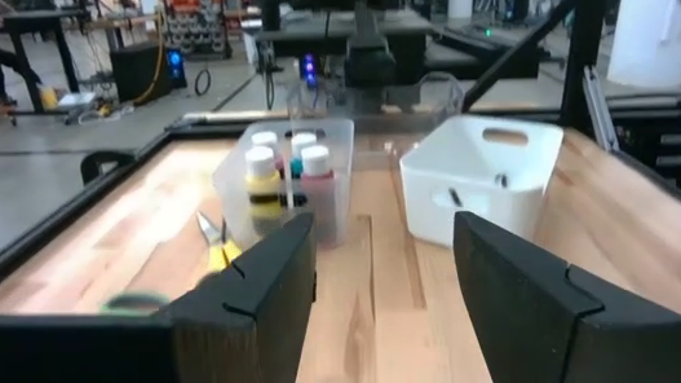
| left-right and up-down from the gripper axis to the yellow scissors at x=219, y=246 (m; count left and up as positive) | +0.149, -0.188 |
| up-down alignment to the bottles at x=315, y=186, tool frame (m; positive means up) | -0.106 |
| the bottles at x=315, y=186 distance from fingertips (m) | 0.283 |
